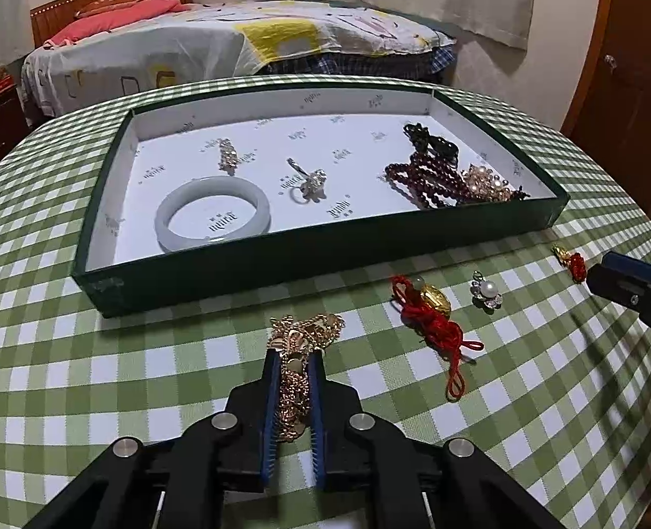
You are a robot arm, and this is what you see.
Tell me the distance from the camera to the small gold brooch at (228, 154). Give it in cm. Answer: 23.4
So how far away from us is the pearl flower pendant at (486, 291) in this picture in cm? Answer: 16.3
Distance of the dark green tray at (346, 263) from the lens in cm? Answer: 16.4
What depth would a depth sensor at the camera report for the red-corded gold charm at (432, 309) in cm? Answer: 14.2
